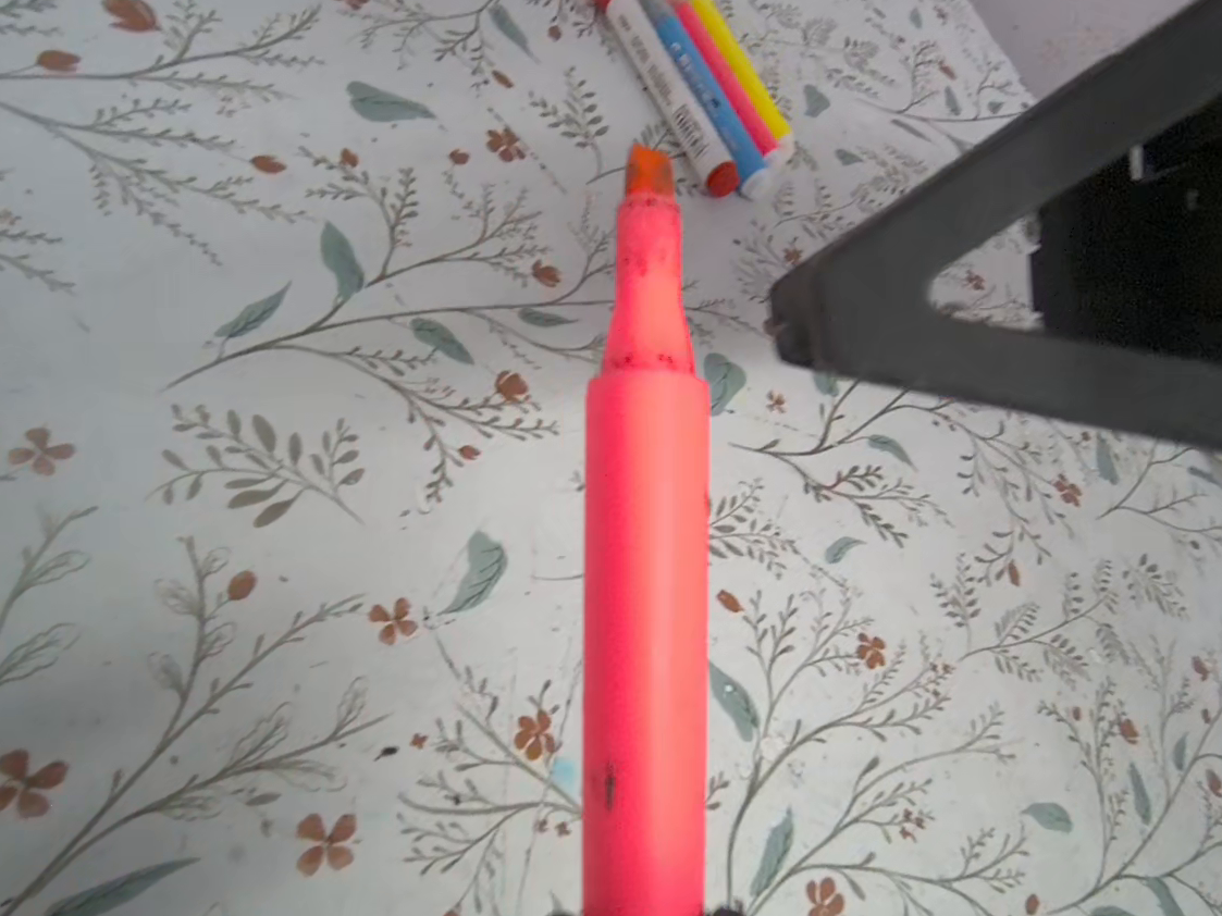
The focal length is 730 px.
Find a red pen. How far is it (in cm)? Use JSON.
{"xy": [650, 399], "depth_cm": 8.3}
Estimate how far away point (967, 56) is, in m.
0.56
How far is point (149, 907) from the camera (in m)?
0.16
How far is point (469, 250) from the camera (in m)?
0.27
